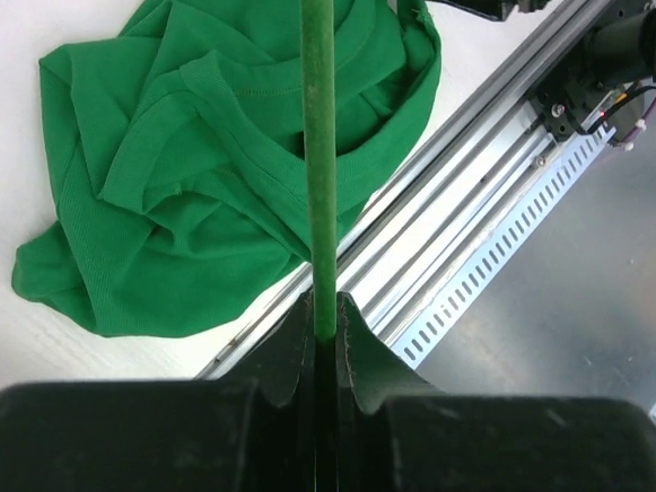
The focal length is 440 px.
Question: In this picture, how far from the camera is pixel (638,182)? Use centimeters.
Answer: 52.4

Question: Is pixel (156,201) or is pixel (439,128) the farther one from the camera?
Answer: pixel (439,128)

Question: Determine the additional camera distance of pixel (187,128) over pixel (272,342). Use centimeters.
Answer: 20.1

Question: Where along the depth axis is pixel (597,305), counting from the camera? Use centimeters.
Answer: 52.3

Question: distance from camera to pixel (136,117)? Use centimeters.
Answer: 27.5

